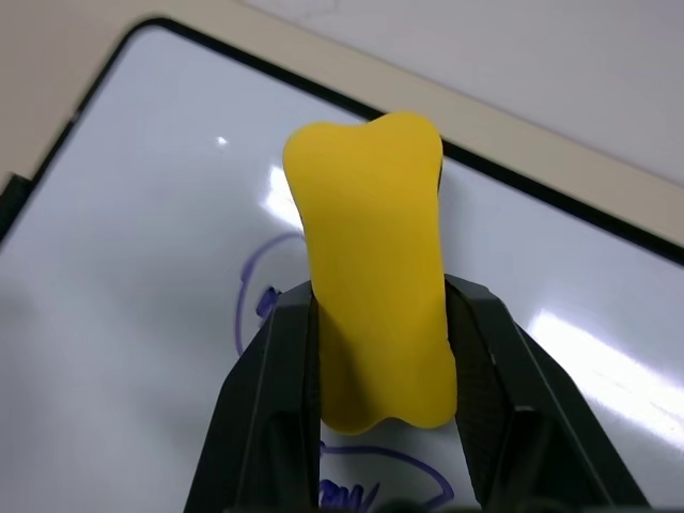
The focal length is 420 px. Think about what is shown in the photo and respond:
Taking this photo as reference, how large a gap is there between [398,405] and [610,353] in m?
0.055

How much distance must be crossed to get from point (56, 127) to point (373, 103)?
0.104 m

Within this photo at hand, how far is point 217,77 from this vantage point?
0.428 ft

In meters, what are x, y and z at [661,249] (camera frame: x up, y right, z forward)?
(0.002, 0.079, 0.102)

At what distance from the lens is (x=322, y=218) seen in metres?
0.087

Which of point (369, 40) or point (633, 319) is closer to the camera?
point (633, 319)

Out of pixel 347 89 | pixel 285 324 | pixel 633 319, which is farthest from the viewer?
pixel 347 89

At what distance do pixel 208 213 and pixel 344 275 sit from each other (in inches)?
2.27

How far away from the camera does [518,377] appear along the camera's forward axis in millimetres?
65

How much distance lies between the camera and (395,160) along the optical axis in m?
0.088

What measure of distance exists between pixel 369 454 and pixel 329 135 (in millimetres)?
77

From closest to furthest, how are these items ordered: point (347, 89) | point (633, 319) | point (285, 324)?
point (285, 324)
point (633, 319)
point (347, 89)

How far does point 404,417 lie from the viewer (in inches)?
3.39

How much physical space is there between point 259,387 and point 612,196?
100 millimetres

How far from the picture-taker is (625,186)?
108 mm

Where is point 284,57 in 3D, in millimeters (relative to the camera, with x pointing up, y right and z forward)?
(61, -16, 129)

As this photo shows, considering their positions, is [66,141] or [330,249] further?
[66,141]

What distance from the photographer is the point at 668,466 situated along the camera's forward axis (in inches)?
3.68

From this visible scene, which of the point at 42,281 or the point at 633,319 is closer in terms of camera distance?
the point at 633,319

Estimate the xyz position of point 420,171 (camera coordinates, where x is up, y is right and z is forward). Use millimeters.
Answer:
(18, 17, 87)

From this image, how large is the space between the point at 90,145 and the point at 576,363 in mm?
154

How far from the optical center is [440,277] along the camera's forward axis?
8.6 centimetres

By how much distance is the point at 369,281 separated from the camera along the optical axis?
84mm
